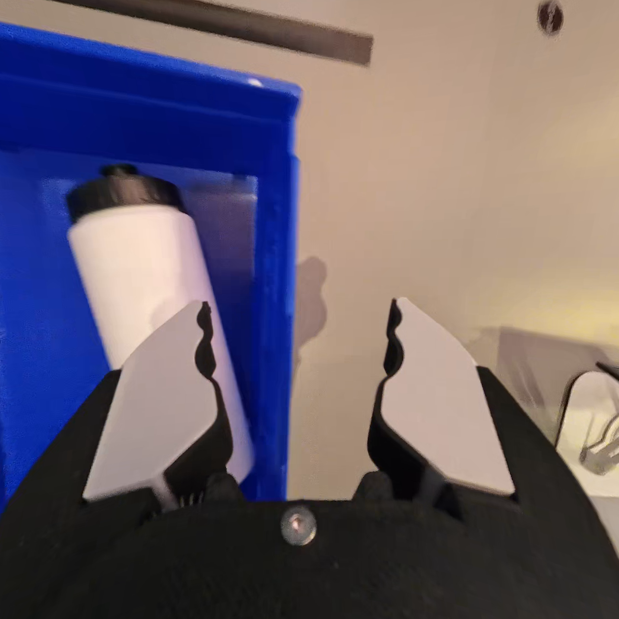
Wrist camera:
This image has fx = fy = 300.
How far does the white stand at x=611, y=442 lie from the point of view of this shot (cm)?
Its depth is about 37.4 centimeters.

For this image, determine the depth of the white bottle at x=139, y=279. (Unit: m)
0.170 meters, roughly.

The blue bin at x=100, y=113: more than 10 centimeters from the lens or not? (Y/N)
Y

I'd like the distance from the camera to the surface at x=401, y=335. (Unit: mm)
I'd estimate 103 millimeters.

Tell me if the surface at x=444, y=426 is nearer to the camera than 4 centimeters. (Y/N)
N

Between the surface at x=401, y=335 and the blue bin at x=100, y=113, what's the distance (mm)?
Roughly 202 millimeters in a straight line.

